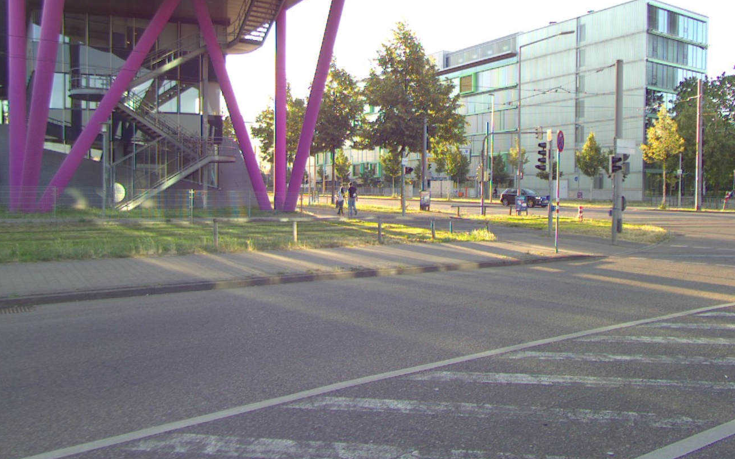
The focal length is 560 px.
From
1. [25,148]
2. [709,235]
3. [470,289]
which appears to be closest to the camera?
[470,289]

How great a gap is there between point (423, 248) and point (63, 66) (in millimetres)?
29199

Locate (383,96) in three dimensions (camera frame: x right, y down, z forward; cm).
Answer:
(106, -883, 3819)

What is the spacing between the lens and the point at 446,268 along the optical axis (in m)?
11.3

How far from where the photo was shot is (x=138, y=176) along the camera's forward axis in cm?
3441

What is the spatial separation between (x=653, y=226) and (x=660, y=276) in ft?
41.6

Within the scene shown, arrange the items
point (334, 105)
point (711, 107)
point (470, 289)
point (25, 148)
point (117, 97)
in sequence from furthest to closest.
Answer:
1. point (711, 107)
2. point (334, 105)
3. point (117, 97)
4. point (25, 148)
5. point (470, 289)

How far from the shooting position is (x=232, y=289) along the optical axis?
28.6 feet

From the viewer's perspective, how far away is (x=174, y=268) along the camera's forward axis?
10059 millimetres

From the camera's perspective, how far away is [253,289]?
344 inches

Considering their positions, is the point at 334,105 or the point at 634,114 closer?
the point at 334,105

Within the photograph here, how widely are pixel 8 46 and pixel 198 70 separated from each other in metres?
11.8

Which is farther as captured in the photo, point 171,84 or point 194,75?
point 171,84

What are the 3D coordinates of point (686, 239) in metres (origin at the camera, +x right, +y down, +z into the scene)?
(10.45, 0.30, 18.65)

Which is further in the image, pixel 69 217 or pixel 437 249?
pixel 69 217

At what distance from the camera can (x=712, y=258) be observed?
13585 mm

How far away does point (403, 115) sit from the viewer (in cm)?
3804

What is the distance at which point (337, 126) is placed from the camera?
48.5 metres

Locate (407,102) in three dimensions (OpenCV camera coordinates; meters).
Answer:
(2.71, -8.44, 38.25)

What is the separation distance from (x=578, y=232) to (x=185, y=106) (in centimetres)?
3129

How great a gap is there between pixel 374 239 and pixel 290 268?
547 centimetres

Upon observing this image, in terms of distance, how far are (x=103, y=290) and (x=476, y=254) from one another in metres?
8.11

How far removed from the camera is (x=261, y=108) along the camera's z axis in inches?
2230
